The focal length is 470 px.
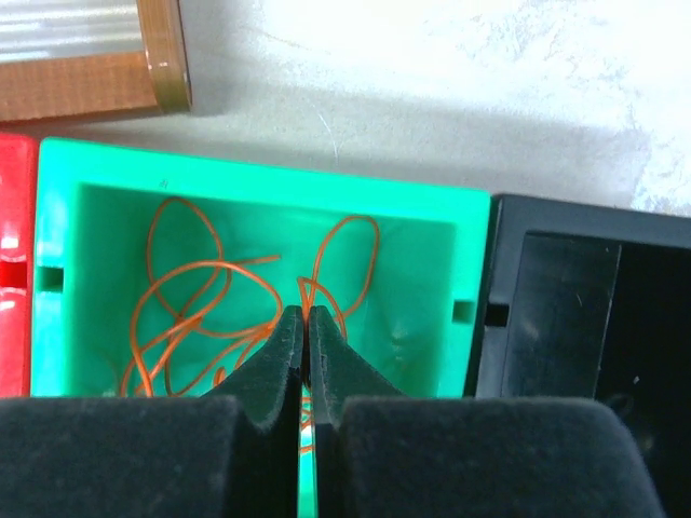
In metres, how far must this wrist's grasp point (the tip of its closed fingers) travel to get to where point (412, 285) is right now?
0.039

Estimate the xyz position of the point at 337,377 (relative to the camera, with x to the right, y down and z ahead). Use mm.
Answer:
(-2, 22, 88)

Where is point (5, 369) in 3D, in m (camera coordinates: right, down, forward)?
(-0.088, 0.029, 0.113)

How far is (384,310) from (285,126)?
0.287 ft

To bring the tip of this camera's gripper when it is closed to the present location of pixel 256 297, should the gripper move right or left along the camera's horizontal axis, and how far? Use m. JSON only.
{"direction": "left", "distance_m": 0.026}

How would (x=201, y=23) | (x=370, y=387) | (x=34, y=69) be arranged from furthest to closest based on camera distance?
(x=201, y=23) > (x=34, y=69) > (x=370, y=387)

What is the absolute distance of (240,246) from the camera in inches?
7.71

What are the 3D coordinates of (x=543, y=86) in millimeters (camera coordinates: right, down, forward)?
(90, -78, 221)

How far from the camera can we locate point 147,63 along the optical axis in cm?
15.1

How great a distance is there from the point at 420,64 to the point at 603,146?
9.7cm

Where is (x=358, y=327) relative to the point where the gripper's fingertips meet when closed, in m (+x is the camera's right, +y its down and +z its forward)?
(0.018, 0.013, 0.061)

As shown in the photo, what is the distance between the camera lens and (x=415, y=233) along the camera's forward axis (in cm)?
16.4

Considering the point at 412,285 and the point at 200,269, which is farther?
the point at 200,269

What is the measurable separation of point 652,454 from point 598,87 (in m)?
0.165

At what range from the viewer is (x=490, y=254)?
0.450 ft

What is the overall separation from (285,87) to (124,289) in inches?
4.14

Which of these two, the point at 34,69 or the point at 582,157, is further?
the point at 582,157

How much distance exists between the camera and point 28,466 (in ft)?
0.097

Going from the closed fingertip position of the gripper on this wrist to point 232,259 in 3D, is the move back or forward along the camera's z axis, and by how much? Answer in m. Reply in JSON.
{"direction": "forward", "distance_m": 0.047}

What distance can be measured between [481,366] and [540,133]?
132 millimetres

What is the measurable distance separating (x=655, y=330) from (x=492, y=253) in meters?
0.123

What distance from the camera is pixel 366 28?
20.2cm

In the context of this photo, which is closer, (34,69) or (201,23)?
(34,69)

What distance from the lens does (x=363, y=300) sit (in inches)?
8.22

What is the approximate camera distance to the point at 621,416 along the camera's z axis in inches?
8.81

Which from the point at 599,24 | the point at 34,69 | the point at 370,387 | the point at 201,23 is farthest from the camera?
the point at 599,24

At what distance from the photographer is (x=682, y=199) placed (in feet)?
0.795
